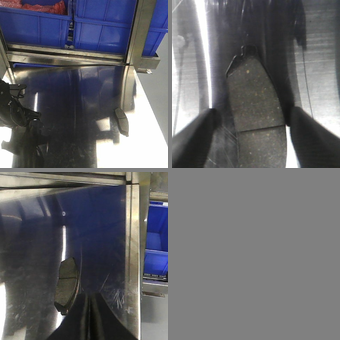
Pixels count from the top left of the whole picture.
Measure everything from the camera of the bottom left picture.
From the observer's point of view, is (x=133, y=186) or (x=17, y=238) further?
(x=133, y=186)

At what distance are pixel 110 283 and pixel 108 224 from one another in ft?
0.537

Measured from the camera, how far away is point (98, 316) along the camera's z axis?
0.091 meters

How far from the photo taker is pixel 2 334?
0.337m

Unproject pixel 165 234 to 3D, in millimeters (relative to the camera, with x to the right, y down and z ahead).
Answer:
(469, -123, 1225)

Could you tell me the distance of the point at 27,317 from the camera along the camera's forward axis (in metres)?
0.350

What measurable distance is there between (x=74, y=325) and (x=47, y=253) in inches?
14.57

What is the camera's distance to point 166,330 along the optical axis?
111.9 centimetres

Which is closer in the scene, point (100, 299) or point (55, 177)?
point (100, 299)

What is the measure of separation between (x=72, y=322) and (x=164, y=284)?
1072 millimetres

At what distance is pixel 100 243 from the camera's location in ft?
1.453

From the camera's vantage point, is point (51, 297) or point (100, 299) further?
point (51, 297)

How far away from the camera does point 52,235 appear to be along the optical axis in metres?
0.484

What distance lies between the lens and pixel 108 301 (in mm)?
349

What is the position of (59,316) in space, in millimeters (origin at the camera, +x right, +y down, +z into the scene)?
(-39, 97, 343)

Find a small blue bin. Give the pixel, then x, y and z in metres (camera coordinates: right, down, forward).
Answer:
(160,241), at (0.472, -0.092, 1.309)

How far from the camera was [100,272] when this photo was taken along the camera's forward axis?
39.1 cm

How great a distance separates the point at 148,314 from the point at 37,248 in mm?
929
